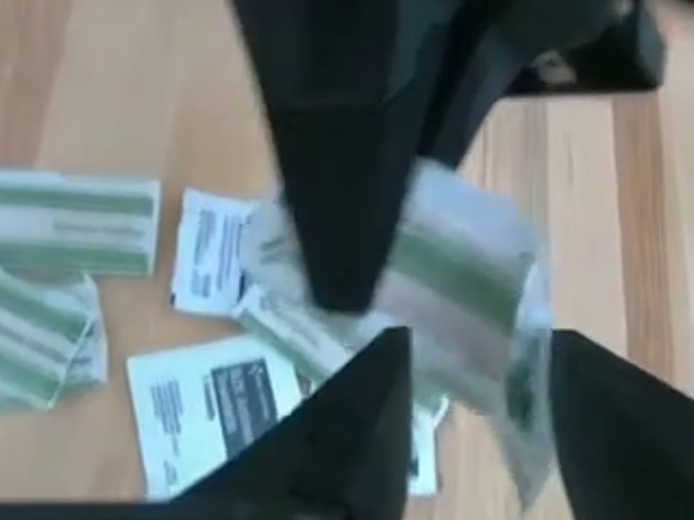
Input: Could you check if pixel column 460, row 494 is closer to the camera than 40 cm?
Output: Yes
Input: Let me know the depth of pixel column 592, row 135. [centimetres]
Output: Approximately 36.5 cm
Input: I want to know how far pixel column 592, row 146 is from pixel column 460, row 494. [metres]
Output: Approximately 0.195 m
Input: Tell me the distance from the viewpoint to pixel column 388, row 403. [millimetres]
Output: Approximately 80 mm
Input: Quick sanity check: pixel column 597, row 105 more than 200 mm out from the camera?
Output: Yes
